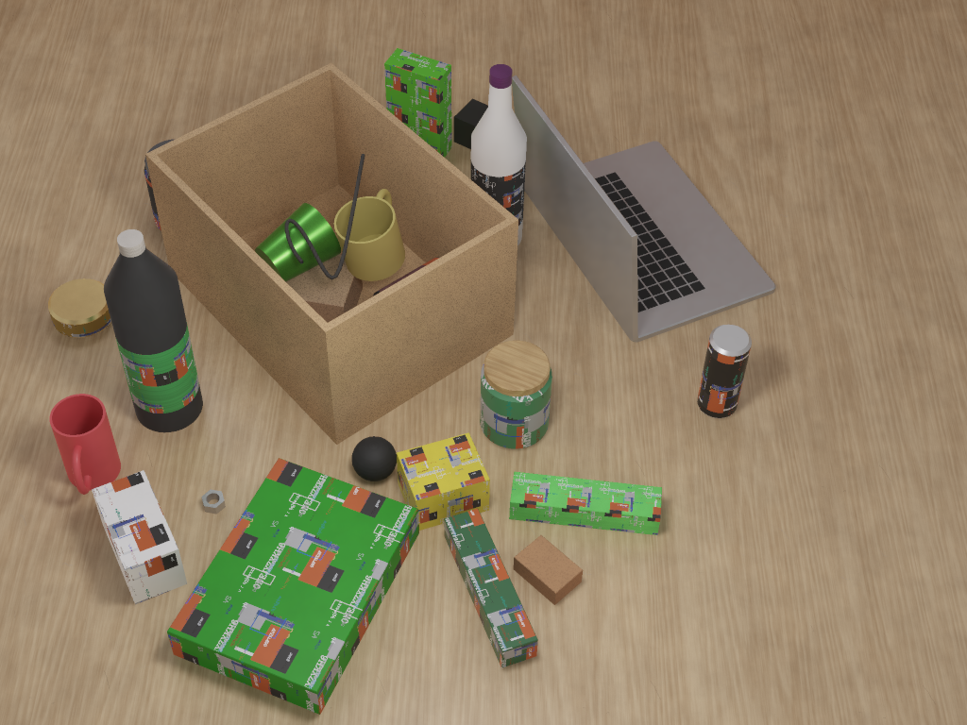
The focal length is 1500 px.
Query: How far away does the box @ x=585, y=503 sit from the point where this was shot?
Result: 183 cm
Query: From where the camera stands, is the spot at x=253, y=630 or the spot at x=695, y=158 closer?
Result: The spot at x=253, y=630
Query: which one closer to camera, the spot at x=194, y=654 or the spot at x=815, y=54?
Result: The spot at x=194, y=654
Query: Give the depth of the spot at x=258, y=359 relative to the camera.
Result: 201 cm
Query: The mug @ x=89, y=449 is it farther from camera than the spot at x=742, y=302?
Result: No
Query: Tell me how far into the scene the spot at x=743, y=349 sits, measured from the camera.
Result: 187 cm
